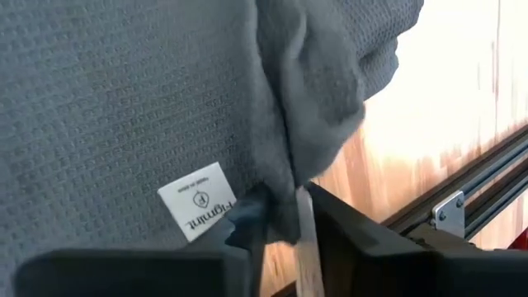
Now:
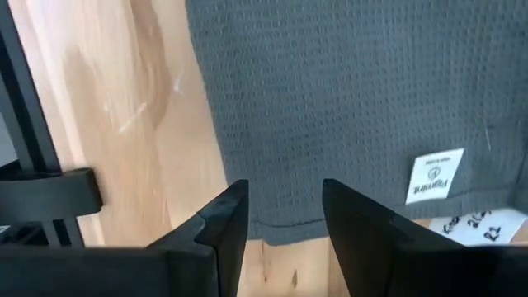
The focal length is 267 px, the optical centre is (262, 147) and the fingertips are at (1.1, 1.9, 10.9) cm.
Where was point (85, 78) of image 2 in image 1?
out of view
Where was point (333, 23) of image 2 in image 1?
out of view
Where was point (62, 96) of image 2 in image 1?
out of view
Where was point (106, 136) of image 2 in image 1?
out of view
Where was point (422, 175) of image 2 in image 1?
[186, 206]
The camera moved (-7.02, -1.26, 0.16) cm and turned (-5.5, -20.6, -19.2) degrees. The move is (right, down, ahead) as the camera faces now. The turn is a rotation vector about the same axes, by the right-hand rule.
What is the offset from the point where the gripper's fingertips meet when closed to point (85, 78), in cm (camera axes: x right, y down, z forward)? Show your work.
Match in image 1: out of view, so can't triangulate
Estimated depth ≈ 13.4 cm
Right of the camera = (x - centre x) · depth / focal length = (85 - 262) · 13.4 / 267 = -8.9 cm
Down from the camera = (y - centre y) · depth / focal length = (78 - 147) · 13.4 / 267 = -3.5 cm
Offset = (right, down, depth) - fingertips = (-8.9, -3.5, 13.4) - (1.1, 1.9, 10.9) = (-10.0, -5.4, 2.5) cm
If I closed now, would that point be between the fingertips? no
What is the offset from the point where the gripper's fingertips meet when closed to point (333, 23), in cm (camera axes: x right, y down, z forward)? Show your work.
Match in image 1: out of view, so can't triangulate
Estimated depth ≈ 11.4 cm
Right of the camera = (x - centre x) · depth / focal length = (333 - 262) · 11.4 / 267 = 3.0 cm
Down from the camera = (y - centre y) · depth / focal length = (23 - 147) · 11.4 / 267 = -5.3 cm
Offset = (right, down, depth) - fingertips = (3.0, -5.3, 11.4) - (1.1, 1.9, 10.9) = (1.9, -7.2, 0.5) cm
If I closed now, would that point be between the fingertips? no
